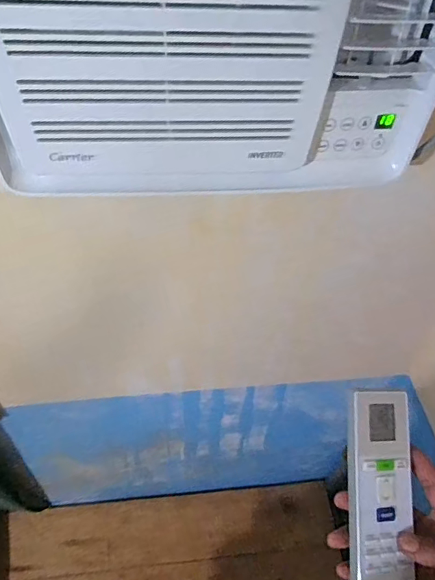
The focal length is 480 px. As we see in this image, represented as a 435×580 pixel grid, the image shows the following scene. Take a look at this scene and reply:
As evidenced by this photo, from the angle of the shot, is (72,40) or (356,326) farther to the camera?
(356,326)

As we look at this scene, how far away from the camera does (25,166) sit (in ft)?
1.606

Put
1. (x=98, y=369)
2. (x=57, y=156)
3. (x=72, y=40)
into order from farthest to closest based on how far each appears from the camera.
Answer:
(x=98, y=369) → (x=57, y=156) → (x=72, y=40)

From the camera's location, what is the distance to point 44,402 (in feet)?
3.472

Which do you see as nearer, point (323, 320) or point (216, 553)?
point (323, 320)

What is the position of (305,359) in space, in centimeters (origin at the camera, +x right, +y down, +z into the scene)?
(20.7, 16.4, 111.2)

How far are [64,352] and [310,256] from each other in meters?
0.548

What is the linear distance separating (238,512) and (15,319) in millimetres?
1037

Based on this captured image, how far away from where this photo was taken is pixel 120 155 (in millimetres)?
497

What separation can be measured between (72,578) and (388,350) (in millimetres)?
1172

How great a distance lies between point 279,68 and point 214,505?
144.2cm

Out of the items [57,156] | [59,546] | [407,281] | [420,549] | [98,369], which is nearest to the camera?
[420,549]

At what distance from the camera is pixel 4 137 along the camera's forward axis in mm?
467

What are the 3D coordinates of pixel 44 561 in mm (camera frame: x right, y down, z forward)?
(-530, 834, 1449)

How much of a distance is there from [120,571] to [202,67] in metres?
1.507

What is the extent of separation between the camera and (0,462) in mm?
1252

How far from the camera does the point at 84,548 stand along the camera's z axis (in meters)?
1.494

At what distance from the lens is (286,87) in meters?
0.460

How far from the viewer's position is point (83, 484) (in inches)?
57.68

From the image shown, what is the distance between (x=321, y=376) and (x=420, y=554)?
75.5cm

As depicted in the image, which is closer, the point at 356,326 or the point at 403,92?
the point at 403,92

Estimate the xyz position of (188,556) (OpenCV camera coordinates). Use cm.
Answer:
(-9.1, 84.4, 148.9)

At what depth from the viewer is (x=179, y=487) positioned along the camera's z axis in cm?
152.1
